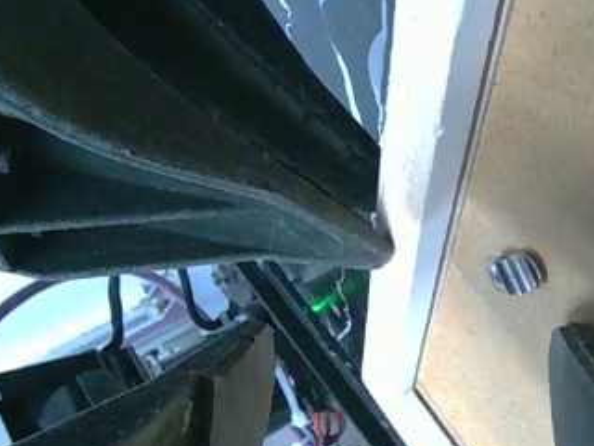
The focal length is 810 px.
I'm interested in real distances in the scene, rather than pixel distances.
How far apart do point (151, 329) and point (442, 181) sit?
1.172 ft

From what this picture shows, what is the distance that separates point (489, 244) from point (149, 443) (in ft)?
0.285

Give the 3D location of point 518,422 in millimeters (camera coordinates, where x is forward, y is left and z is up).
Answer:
(183, -52, -47)

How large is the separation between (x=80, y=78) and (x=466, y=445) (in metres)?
0.148

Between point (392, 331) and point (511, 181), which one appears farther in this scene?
point (392, 331)

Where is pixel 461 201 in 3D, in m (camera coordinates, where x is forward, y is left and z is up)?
(0.159, -0.033, 0.004)

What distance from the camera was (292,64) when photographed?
0.155 m

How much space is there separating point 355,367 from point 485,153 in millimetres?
237

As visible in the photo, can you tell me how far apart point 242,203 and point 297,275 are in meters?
0.187

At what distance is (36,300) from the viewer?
2.297ft

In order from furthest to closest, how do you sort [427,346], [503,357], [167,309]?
[167,309] > [427,346] > [503,357]

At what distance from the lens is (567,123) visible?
0.118 meters

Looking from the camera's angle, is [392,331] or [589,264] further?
[392,331]

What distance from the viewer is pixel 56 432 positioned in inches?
3.86

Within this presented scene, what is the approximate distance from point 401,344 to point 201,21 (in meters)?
0.104

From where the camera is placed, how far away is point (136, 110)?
0.431 ft

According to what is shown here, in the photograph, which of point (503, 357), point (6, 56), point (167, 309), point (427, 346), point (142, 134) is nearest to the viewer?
point (6, 56)

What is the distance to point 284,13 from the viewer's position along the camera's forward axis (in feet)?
0.751

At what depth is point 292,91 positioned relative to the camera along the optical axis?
0.507ft

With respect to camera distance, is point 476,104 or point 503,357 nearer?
point 476,104

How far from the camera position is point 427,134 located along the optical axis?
139 mm

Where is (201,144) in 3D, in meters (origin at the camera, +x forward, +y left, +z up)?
(0.141, 0.015, 0.013)

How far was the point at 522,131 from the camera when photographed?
129 millimetres
